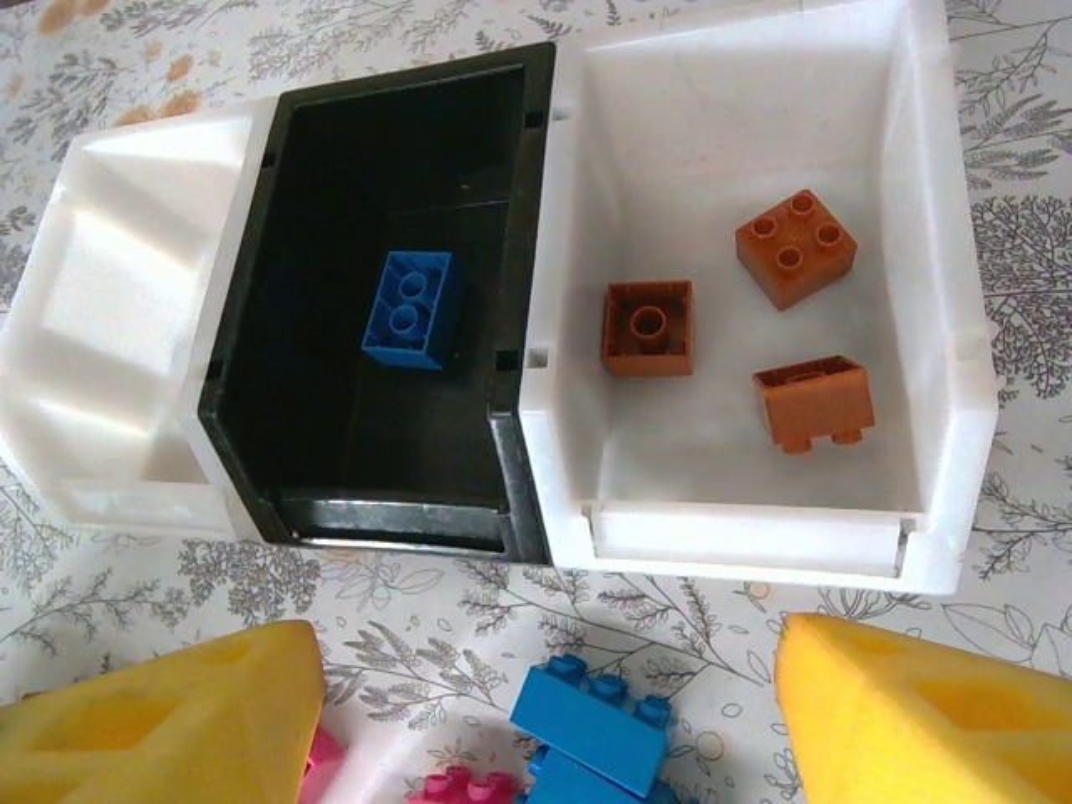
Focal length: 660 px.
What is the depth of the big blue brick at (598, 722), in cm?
20.1
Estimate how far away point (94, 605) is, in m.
0.32
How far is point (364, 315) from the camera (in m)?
0.31
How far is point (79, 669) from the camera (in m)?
0.31
